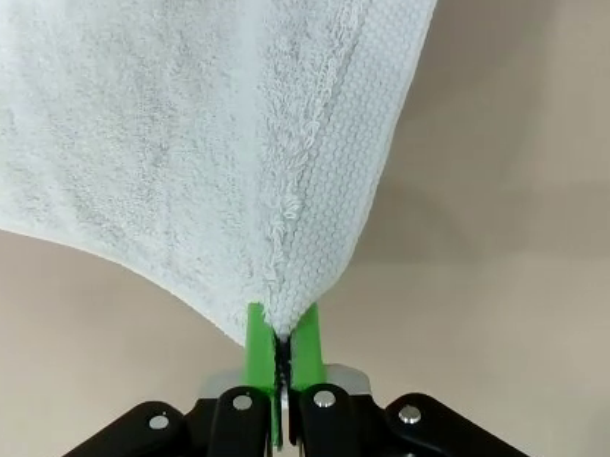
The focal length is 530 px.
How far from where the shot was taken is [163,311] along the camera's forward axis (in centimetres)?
25.7

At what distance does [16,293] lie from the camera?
272mm

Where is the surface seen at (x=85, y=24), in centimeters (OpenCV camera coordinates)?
(-8.9, -8.2, 19.2)

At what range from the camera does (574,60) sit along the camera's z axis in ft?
0.581

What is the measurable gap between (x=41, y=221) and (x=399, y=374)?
19.2cm

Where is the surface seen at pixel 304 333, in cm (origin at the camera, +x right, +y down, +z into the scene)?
(0.0, 2.7, 13.4)

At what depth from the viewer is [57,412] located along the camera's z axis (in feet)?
1.027

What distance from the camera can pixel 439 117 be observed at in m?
0.196

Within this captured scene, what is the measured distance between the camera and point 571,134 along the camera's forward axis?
0.189 meters

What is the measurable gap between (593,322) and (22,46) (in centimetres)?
28.7

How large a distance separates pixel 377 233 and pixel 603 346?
12.8cm

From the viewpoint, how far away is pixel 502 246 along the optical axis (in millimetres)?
214

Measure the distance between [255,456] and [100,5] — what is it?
7.00 inches

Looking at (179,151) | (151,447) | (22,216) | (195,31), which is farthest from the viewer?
(22,216)

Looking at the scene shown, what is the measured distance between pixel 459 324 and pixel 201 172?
0.132 metres

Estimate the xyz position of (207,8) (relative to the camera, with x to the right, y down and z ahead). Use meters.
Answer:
(-0.036, -0.081, 0.183)

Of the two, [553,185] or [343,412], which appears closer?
[343,412]

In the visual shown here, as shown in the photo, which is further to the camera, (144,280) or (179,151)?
(144,280)

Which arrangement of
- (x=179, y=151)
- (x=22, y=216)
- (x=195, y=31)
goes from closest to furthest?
(x=195, y=31)
(x=179, y=151)
(x=22, y=216)

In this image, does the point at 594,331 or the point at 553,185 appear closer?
the point at 553,185

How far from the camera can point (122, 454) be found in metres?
0.092

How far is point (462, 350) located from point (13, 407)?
299 millimetres

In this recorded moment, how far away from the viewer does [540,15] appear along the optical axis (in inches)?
6.78
